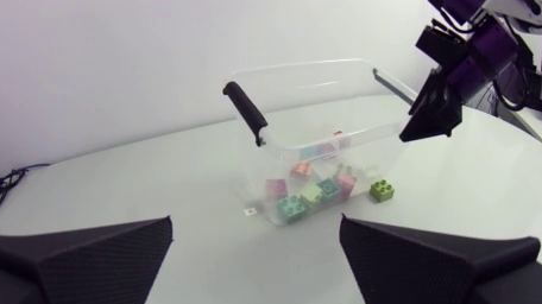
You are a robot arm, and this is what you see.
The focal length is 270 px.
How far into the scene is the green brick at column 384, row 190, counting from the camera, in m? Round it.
Looks like 0.43 m.
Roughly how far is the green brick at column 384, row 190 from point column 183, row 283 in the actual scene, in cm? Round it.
The distance is about 34 cm.
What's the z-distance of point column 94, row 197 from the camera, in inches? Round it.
Close to 18 in.
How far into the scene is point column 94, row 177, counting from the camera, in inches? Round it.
Somewhere near 20 in.
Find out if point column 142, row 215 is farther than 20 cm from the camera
Yep
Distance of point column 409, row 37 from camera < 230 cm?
Yep
